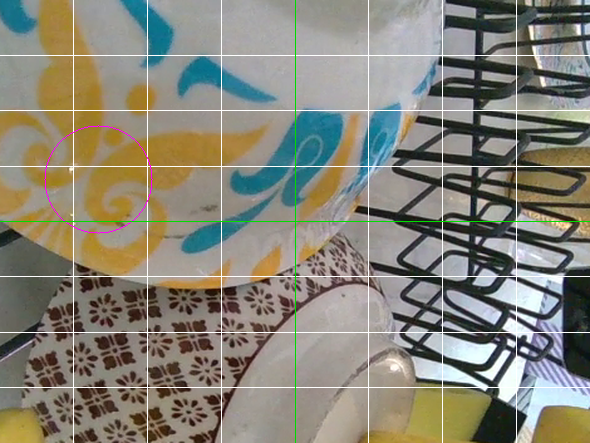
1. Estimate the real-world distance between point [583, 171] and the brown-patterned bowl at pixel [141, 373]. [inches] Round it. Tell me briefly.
approx 15 in
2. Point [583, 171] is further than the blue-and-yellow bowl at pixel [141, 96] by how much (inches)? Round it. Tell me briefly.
Roughly 12 in.
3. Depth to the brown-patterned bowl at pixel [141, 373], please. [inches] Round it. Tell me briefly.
Estimated at 4 in.
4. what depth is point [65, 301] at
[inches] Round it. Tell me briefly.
4 in from the camera.
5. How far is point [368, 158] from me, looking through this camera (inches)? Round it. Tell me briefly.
3 in or so.
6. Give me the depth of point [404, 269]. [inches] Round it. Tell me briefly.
It's 12 in away.
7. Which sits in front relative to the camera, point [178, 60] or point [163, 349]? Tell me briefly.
Point [178, 60], by the look of it.
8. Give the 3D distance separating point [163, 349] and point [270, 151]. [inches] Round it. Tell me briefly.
It comes to 2 in.
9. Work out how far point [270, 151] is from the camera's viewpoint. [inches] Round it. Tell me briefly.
3 in or so.
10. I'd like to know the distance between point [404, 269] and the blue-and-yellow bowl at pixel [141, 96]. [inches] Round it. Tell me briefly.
Close to 10 in.
